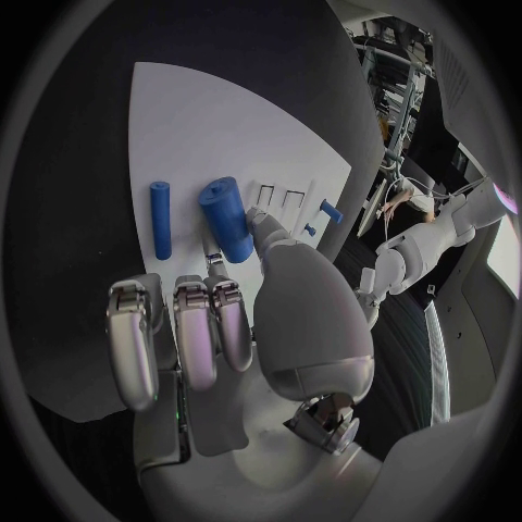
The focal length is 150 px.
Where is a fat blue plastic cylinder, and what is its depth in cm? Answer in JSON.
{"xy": [226, 218], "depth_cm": 11.5}
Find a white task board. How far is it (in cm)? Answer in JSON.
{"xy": [208, 121], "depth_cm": 8.8}
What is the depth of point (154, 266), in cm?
12.0
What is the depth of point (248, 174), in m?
0.137
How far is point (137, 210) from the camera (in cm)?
8.6
